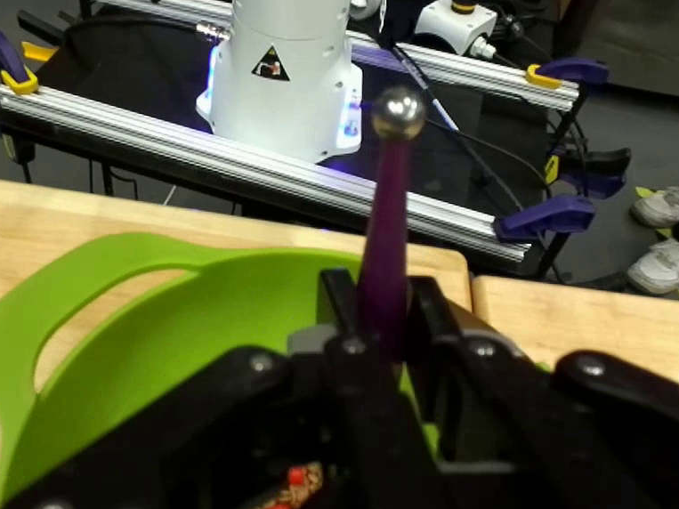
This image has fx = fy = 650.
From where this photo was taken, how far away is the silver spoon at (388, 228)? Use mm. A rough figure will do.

153 mm.

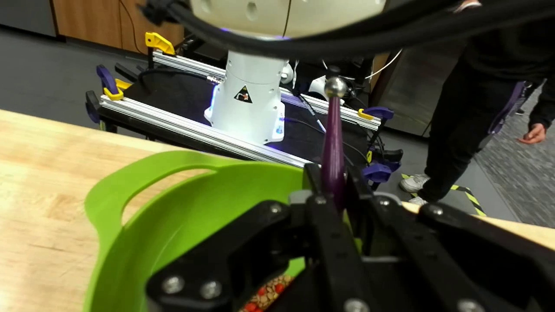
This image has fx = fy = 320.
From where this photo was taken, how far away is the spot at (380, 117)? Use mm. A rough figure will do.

819 mm.

